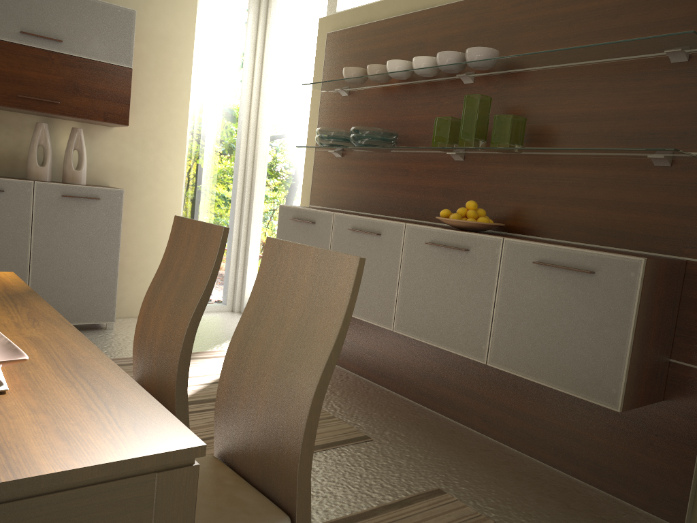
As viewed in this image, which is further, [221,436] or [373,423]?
[373,423]

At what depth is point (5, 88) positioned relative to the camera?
12.2ft

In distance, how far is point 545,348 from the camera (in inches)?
96.1

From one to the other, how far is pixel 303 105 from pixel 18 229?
2.21 metres

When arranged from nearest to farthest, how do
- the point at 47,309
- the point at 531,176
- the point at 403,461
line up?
the point at 47,309
the point at 403,461
the point at 531,176

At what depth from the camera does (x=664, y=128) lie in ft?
7.96

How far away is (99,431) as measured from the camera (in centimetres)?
81

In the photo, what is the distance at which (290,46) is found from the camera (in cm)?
489

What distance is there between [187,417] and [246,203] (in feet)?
12.3

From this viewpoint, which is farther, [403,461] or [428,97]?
[428,97]

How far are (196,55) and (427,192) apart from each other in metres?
2.58

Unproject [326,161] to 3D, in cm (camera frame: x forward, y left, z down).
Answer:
(422, 15, -70)

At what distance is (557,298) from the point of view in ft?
7.89

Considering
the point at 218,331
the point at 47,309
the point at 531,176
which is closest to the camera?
the point at 47,309

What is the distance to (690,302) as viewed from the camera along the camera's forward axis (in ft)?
7.67

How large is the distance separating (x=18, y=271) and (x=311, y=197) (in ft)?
6.55

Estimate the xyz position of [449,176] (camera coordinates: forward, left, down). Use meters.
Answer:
(3.32, -0.56, -0.47)

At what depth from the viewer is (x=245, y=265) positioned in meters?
5.38

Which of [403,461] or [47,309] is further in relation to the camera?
[403,461]

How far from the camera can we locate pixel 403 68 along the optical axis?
3.36 m

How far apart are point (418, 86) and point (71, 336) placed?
2.74 m

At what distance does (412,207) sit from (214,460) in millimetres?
2335

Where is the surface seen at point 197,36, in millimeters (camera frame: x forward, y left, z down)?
(4888, 1226, -1822)
